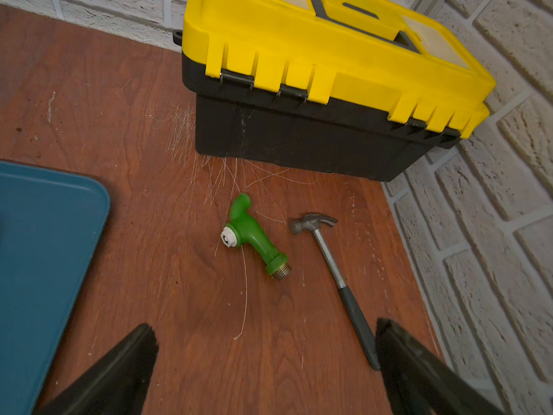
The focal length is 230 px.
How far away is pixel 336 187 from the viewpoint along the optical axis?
0.365m

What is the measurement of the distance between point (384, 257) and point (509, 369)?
15.7 centimetres

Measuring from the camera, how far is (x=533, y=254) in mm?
253

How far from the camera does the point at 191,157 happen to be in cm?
29.9

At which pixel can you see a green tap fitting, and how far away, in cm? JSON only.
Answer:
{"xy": [252, 238], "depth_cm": 24.9}

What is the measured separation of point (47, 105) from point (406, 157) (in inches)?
18.95

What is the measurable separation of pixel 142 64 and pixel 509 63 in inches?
19.63

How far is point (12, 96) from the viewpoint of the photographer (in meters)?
0.261

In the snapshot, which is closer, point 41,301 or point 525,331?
point 41,301

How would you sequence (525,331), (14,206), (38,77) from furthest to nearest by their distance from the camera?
(38,77)
(525,331)
(14,206)

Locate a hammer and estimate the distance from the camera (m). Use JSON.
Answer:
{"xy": [328, 251], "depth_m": 0.290}

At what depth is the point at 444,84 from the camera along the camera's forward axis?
9.96 inches

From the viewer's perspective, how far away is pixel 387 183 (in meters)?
0.425

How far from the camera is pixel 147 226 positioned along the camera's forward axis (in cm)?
23.9

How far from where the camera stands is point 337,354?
0.803 feet

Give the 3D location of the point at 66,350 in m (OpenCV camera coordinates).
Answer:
(-0.162, 0.103, 0.175)

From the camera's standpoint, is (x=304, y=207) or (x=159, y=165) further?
(x=304, y=207)

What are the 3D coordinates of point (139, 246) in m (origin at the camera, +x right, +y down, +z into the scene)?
(-0.137, 0.036, 0.228)

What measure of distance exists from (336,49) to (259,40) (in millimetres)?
70
